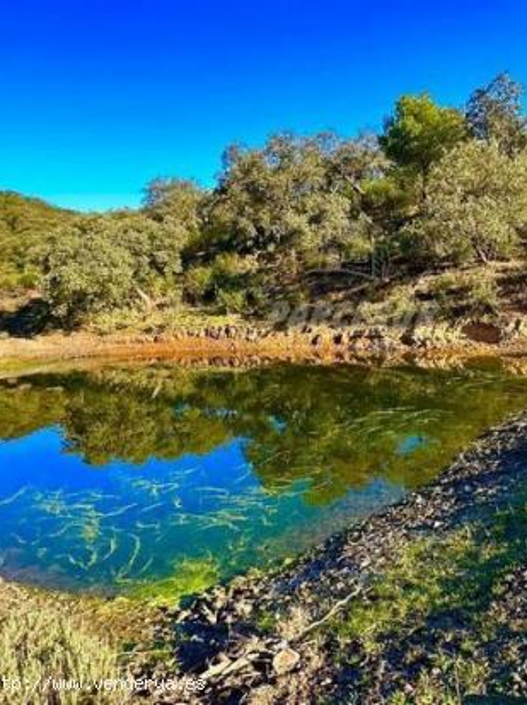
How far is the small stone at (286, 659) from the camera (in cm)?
673.0
